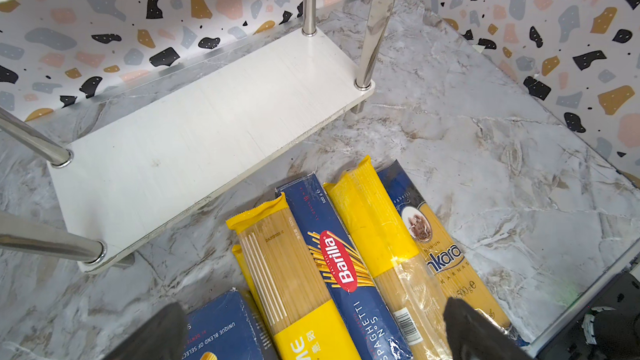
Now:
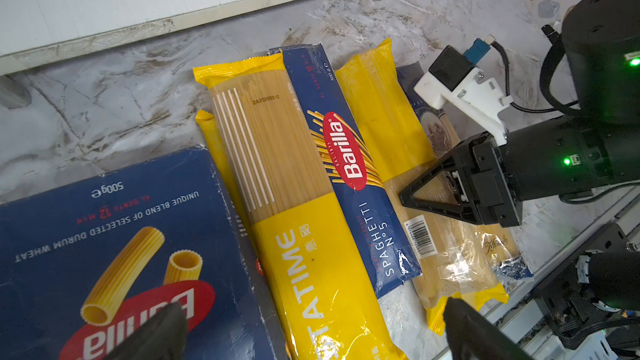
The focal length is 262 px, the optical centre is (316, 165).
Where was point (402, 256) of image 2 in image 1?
[392, 344]
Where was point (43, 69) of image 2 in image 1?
hidden
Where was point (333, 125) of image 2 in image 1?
[327, 241]
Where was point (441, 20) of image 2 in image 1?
[417, 111]
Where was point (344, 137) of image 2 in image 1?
[337, 249]
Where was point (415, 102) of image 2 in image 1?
[396, 199]
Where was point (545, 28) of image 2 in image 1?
[527, 81]
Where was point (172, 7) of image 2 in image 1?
[209, 187]
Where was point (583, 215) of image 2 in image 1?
[589, 269]
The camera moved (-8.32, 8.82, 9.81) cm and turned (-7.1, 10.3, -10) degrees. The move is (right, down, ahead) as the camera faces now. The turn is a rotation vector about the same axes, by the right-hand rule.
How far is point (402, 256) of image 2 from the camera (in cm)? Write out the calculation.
Match in image 1: (392, 344)
Lens distortion: small, but non-square pixels can throw off triangulation
Depth: about 25.4 cm
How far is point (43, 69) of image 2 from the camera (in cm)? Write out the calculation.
Match in image 1: hidden, so can't triangulate
Depth: about 25.7 cm
